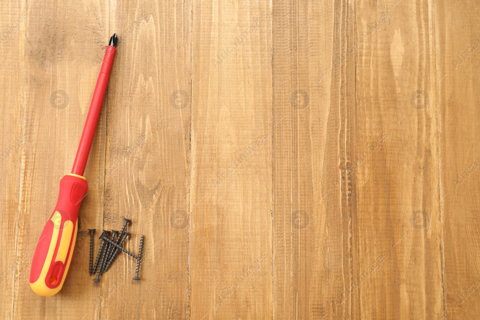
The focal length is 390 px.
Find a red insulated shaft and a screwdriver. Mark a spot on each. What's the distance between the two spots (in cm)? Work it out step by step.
Red insulated shaft: at (94, 109), depth: about 31.1 cm
Screwdriver: at (68, 200), depth: about 29.5 cm
Difference across the image: about 7.3 cm
Depth difference = 31.1 - 29.5 = 1.6 cm
Distance = sqrt(difference across the image^2 + depth difference^2) = sqrt(7.3^2 + 1.6^2) = 7.5 cm
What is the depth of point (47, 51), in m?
0.326
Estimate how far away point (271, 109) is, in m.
0.331
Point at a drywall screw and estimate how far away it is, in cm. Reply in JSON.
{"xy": [103, 254], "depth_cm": 31.4}
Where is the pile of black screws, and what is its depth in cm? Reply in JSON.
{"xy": [112, 251], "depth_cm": 31.6}
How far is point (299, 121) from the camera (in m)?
0.331
